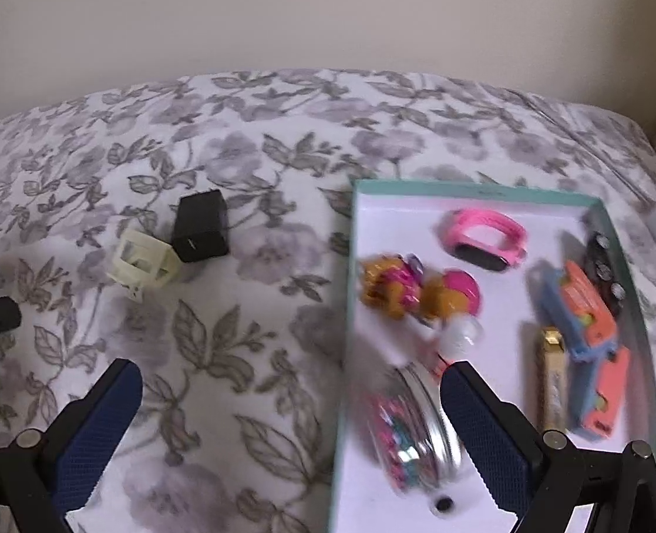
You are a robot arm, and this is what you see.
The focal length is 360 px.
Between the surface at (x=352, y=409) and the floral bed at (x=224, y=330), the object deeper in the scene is the floral bed at (x=224, y=330).
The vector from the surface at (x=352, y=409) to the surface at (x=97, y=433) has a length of 17 cm.
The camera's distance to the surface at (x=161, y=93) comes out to 44 cm.
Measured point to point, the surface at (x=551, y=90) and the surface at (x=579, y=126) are 8 cm apart.
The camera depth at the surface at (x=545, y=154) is 33 cm.
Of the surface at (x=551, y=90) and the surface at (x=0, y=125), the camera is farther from the surface at (x=0, y=125).
